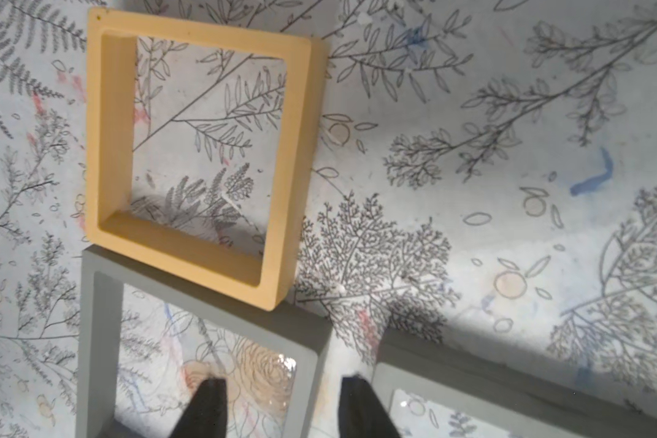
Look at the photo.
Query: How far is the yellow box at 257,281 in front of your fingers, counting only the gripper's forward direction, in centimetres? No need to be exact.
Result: 6 centimetres.
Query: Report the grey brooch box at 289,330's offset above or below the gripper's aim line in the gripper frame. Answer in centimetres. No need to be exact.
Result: Down: 3 centimetres.
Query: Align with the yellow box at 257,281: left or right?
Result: Left.
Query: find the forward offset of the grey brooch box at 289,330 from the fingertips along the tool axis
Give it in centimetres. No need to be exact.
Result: 5 centimetres.
